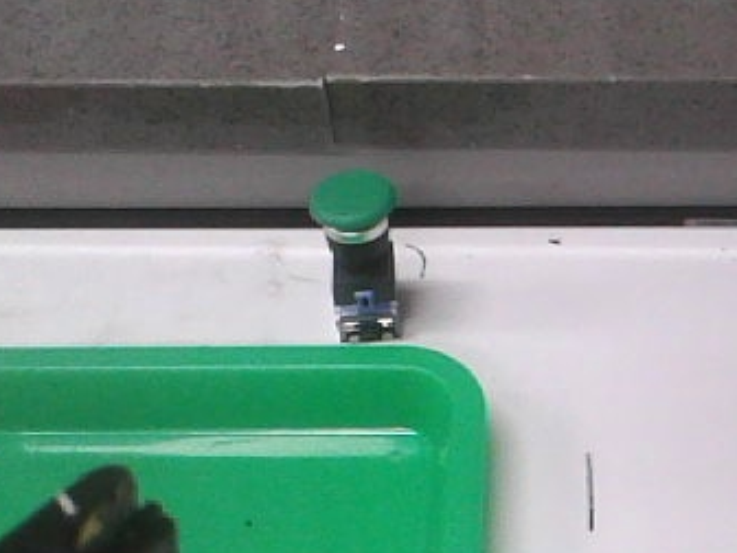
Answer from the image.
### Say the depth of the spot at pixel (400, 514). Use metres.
Approximately 0.437 m.

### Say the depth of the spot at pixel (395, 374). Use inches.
Approximately 18.0 in.

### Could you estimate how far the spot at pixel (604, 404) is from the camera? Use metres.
Approximately 0.469 m.

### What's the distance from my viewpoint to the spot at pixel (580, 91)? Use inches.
Approximately 19.5 in.

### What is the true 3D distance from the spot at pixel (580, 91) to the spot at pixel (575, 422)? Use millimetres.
Approximately 154 mm.

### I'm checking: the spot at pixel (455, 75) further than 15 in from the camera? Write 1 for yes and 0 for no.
1

